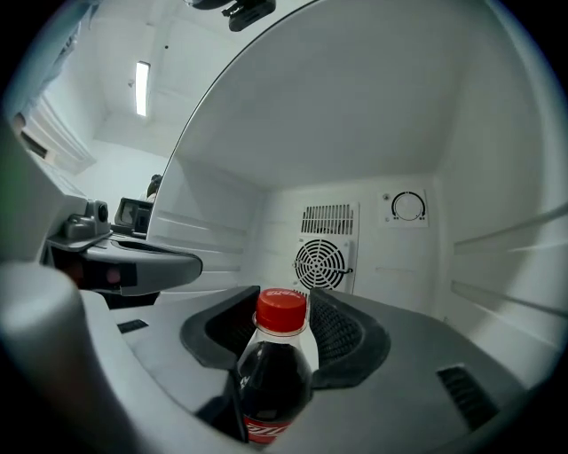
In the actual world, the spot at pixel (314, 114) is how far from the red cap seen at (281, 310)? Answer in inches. 6.2
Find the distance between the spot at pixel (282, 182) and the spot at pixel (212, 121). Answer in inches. 6.1
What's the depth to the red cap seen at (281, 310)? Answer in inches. 2.8
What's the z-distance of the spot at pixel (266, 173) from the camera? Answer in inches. 8.9
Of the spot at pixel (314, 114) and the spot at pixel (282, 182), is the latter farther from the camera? Yep
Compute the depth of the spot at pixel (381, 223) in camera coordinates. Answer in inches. 6.3
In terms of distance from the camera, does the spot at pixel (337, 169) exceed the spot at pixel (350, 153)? Yep
